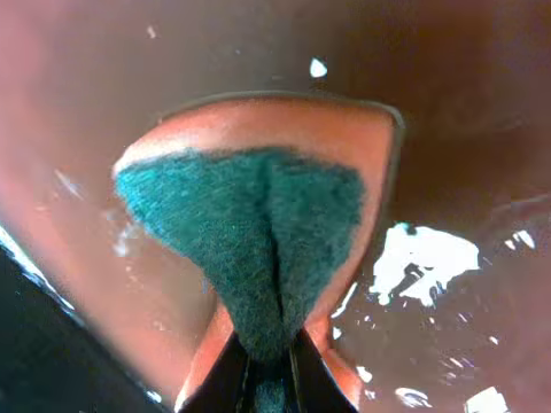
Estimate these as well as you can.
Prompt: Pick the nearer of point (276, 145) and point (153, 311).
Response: point (276, 145)

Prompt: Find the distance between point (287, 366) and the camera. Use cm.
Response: 7.7

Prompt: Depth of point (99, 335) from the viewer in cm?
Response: 12.9

